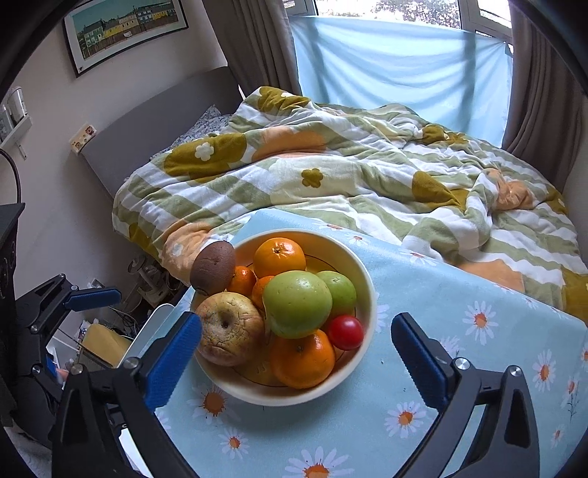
Is the red tomato near (346, 332) too wide to fit between gripper fingers that open to 6.4 centimetres?

No

The brown kiwi: which way does the cream bowl near (362, 272) have to move to get there, right or left?

Left

In the picture, would the red tomato near (346, 332) be moved right or left to get to the brown kiwi?

Left

which direction does the red tomato near (346, 332) need to be dragged to reach the wrinkled yellow apple near (230, 328), right or left?

Left

In camera-relative terms, what left/right, up/down and forward/back movement carries the red tomato near (346, 332) to the position of the large green apple near (298, 304)? A rough figure will do.

Left by 4 centimetres, then up by 3 centimetres, then back by 2 centimetres

